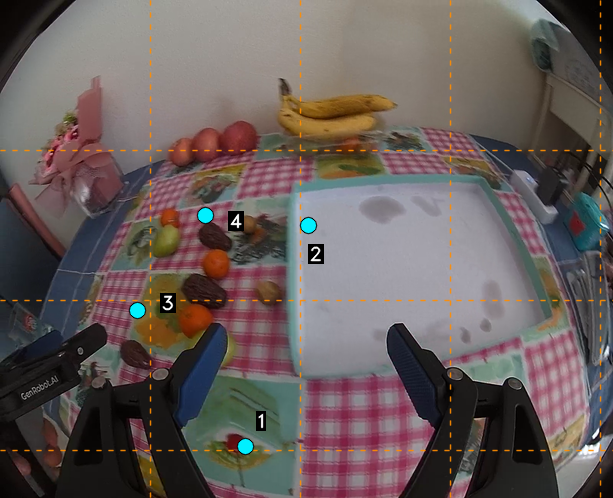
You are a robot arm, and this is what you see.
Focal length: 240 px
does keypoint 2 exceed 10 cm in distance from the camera yes
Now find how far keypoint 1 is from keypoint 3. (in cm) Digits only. 22.9
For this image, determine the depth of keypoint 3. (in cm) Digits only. 26.2
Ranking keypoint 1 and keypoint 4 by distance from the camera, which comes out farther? keypoint 4
